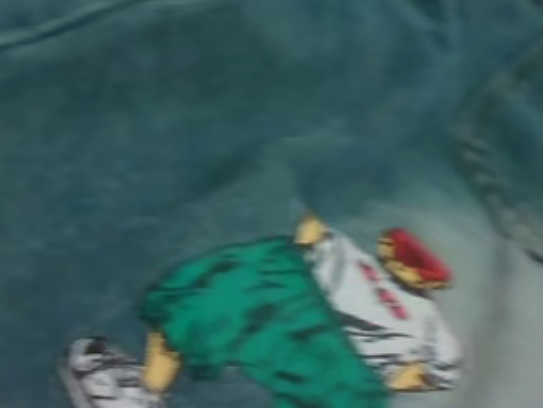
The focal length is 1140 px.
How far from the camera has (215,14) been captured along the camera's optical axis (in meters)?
0.326

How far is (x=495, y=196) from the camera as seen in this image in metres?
0.413

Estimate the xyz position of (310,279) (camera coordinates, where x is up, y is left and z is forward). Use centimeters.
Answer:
(-1.9, -1.0, 30.0)

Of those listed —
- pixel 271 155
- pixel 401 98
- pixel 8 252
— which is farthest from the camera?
pixel 401 98

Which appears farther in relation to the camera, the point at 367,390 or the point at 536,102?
the point at 536,102

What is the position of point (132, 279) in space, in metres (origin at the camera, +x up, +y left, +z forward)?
(-0.018, 0.032, 0.268)

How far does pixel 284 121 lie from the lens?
0.352 metres

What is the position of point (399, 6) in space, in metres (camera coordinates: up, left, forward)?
(0.070, -0.045, 0.403)

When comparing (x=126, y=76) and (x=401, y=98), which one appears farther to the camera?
(x=401, y=98)

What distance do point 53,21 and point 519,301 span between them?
6.79 inches

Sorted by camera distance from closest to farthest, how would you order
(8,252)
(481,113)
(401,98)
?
(8,252)
(401,98)
(481,113)

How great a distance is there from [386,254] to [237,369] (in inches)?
4.08

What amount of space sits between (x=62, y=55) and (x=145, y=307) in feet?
0.243

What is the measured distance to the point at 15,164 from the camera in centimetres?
27.5

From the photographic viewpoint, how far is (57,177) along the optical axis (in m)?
0.281

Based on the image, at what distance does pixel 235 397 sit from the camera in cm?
25.8

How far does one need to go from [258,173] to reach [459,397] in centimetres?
8.0

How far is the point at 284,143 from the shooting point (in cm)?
33.7

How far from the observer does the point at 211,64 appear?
330mm

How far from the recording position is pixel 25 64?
287mm

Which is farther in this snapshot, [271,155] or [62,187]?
[271,155]

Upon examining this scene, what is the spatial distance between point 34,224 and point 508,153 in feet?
0.736

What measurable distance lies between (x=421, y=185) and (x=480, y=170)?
0.125ft
